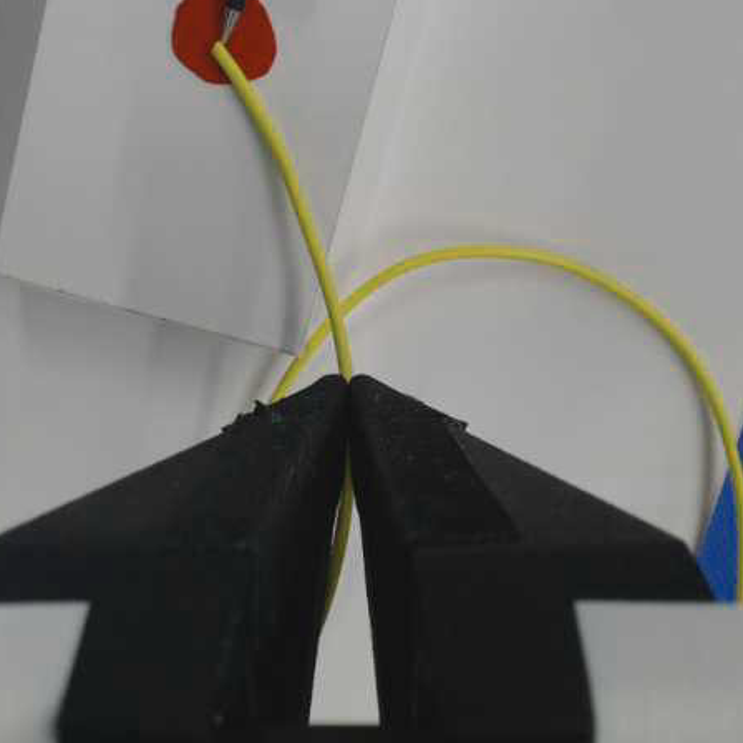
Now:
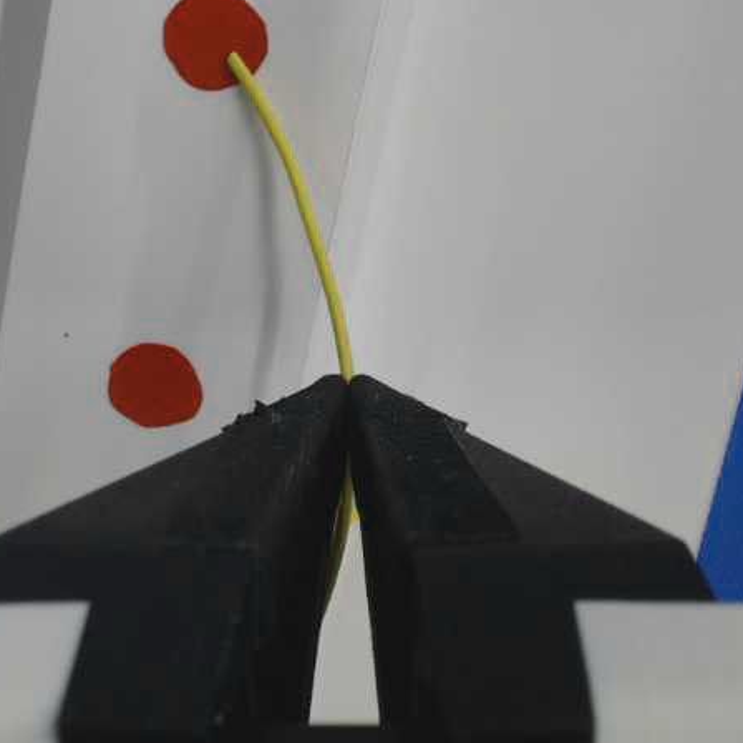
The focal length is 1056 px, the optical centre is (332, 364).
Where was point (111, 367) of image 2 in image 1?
[177, 11]
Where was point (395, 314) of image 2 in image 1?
[479, 4]
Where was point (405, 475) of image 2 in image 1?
on the gripper
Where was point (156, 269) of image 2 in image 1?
out of view
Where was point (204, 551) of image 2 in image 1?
on the gripper
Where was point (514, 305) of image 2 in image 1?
[607, 5]
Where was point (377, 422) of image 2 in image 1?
on the gripper
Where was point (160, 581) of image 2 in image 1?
on the gripper
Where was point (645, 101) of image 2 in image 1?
out of view
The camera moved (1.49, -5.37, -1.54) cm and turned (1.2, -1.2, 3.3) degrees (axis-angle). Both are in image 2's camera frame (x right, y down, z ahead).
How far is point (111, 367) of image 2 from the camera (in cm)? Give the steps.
In image 1: (177, 11)
Lens distortion: small
With the camera's turn undone = (177, 11) rotated by (-1.2, 1.2, -3.3) degrees = (181, 45)
Shift in y = 45 - 367 = -322 px
Pixels from centre = 45 - 364 = -319 px
Depth = (focal length * move down - pixels from centre * move ahead) / shift = (1056 * (-5.37) - (-319) * (-1.54)) / (-322) = (-5670.72 - 491.26) / (-322) = -6161.98 / (-322) = 19.1 cm
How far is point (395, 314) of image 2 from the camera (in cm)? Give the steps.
In image 1: (479, 4)
Lens distortion: small
With the camera's turn undone = (479, 4) rotated by (-1.2, 1.2, -3.3) degrees = (480, 19)
Shift in y = 19 - 314 = -295 px
Pixels from centre = 19 - 364 = -345 px
Depth = (focal length * move down - pixels from centre * move ahead) / shift = (1056 * (-5.37) - (-345) * (-1.54)) / (-295) = (-5670.72 - 531.3) / (-295) = -6202.02 / (-295) = 21.0 cm
